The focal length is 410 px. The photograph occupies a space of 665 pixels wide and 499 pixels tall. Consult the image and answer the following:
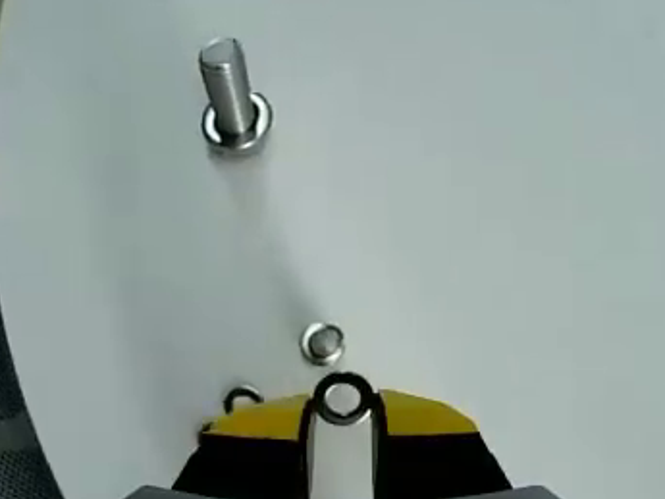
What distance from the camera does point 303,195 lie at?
0.208 metres

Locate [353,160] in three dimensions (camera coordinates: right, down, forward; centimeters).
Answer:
(1.2, -4.7, 21.5)

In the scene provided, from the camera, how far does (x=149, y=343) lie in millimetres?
182

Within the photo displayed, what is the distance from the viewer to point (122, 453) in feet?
0.544

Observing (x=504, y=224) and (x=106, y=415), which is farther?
(x=504, y=224)

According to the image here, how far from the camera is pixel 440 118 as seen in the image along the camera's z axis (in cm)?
22.7

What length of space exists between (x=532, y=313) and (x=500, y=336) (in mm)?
24

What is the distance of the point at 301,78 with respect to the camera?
0.227 meters

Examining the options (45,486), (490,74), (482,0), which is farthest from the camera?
(482,0)

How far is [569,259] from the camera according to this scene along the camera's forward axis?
0.211 metres

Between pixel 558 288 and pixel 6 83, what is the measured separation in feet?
1.310

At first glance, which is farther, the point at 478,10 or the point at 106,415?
the point at 478,10

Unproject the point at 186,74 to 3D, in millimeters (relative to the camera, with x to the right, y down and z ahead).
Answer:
(-90, -107, 223)

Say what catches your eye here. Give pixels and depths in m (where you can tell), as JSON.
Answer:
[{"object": "washer", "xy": [344, 399]}, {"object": "white table", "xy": [546, 139], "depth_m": 0.231}, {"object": "larger bolt", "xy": [230, 95], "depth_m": 0.168}, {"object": "small threaded stud", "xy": [322, 341], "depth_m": 0.189}]

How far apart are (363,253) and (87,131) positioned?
179mm

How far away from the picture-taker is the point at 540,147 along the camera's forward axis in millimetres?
229

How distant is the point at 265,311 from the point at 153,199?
0.084 m

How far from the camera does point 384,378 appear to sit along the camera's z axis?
187 millimetres
